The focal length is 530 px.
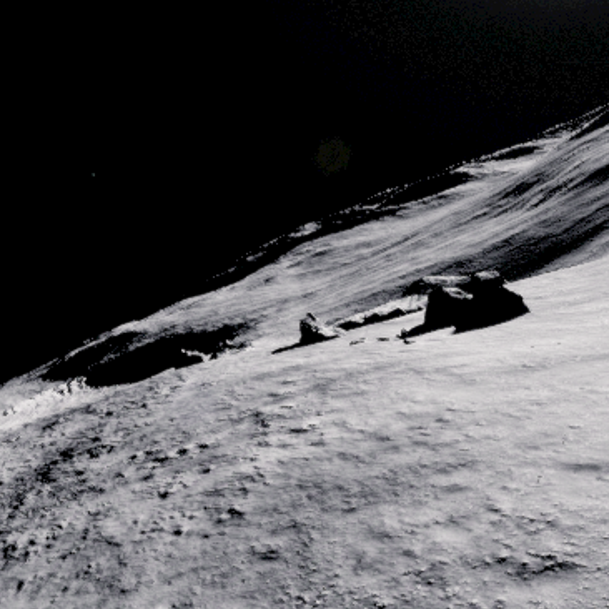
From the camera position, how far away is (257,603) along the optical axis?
10.1 m

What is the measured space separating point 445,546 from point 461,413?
6151 mm

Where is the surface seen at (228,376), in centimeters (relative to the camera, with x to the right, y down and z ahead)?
(-509, 470, 3516)

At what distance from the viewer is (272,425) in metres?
20.9

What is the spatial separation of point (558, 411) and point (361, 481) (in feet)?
16.8

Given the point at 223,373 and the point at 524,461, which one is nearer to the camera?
the point at 524,461

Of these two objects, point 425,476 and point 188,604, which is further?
point 425,476

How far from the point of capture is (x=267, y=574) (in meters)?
10.9

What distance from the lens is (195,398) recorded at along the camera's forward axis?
105 ft

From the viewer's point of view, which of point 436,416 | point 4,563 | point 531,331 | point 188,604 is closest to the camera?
point 188,604

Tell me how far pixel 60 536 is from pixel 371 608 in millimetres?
13610

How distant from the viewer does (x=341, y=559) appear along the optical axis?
10513 millimetres

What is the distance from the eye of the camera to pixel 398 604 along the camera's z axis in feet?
28.7

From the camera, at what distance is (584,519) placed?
916cm

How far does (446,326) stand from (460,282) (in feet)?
97.7

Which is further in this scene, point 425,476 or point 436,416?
point 436,416

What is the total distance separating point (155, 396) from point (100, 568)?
25209mm

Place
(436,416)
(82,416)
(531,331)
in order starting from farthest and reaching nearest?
(82,416) > (531,331) > (436,416)

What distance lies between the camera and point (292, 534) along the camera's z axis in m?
12.1

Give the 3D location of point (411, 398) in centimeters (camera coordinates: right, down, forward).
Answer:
(350, 309, 1834)

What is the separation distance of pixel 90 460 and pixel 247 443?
12.8 metres

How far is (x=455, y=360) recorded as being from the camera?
22624mm

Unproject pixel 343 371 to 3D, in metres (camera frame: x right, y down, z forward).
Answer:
(1.79, 3.20, 26.19)
